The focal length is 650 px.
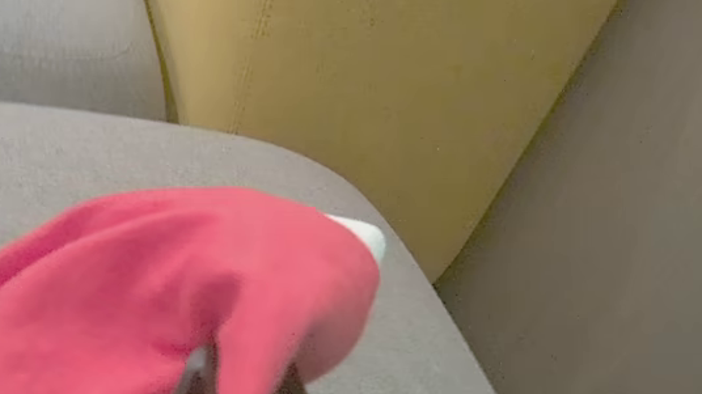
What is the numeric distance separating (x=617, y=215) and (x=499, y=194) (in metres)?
0.131

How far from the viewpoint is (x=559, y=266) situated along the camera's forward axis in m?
0.615

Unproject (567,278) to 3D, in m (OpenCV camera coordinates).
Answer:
(0.189, 0.074, 0.608)

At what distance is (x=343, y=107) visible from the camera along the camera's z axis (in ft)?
1.733

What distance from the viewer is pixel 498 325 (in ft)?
2.243

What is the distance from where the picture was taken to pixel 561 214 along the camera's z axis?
2.006ft

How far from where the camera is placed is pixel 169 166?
0.361m

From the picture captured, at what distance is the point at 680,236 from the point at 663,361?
134 mm

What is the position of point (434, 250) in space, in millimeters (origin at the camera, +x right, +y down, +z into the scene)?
(83, 56, 685)

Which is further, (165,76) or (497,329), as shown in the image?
(497,329)

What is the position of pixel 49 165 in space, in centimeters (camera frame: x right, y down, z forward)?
(-15.2, -1.8, 31.3)

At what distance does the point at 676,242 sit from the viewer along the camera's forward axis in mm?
532

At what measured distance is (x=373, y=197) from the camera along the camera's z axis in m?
0.594

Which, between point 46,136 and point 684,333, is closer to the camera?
point 46,136

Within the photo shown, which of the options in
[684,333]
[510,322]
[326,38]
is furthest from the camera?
[510,322]

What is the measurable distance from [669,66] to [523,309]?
0.791 ft

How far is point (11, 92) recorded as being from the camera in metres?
0.465

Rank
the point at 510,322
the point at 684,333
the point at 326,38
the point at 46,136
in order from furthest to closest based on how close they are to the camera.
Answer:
the point at 510,322, the point at 684,333, the point at 326,38, the point at 46,136

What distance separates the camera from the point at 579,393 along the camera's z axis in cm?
59.7

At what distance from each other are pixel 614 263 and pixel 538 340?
0.373ft

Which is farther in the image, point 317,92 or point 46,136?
point 317,92

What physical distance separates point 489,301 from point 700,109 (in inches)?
10.33

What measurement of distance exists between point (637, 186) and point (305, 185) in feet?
0.926
